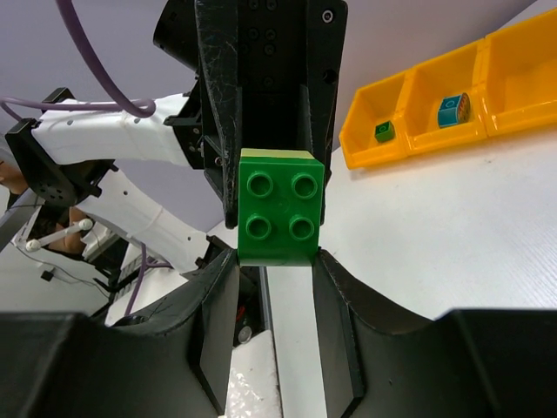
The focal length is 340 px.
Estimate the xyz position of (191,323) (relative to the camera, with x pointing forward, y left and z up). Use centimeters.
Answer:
(7.1, 1.8, -2.4)

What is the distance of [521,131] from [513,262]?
21.3 cm

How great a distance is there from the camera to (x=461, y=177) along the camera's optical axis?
0.505 m

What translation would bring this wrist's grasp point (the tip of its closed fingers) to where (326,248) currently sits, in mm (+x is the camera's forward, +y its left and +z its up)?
(451, -89, -51)

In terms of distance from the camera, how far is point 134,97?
684 mm

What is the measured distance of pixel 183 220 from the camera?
905 millimetres

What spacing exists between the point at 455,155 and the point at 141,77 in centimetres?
58.6

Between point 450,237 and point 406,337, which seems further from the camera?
point 450,237

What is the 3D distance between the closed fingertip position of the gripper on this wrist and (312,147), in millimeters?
59

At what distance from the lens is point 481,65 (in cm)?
50.5

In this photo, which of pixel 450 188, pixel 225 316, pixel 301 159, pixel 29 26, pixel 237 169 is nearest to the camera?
pixel 225 316

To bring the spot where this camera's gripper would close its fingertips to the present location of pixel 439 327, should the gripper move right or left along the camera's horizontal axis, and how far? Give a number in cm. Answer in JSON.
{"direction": "right", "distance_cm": 1.7}

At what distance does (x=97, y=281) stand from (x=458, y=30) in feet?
9.696

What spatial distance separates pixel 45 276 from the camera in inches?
106.00

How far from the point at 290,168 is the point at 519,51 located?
1.951 ft

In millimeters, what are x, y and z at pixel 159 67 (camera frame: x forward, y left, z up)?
(658, 224, 271)

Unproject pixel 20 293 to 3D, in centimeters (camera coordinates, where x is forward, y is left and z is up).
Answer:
(271.7, 204.6, -68.4)

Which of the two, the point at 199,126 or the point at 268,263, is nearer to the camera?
the point at 268,263

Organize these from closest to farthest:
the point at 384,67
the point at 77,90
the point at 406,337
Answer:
the point at 406,337, the point at 77,90, the point at 384,67

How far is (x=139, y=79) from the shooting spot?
66.6cm

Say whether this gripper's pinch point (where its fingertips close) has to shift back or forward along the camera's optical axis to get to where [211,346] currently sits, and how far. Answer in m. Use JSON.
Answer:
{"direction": "back", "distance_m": 0.061}

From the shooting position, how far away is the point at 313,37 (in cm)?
18.0

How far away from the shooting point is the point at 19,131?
365 millimetres

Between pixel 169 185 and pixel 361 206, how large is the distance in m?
0.475

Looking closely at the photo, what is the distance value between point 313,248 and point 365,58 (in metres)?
0.680

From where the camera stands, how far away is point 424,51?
0.711 m

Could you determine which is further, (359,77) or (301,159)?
(359,77)
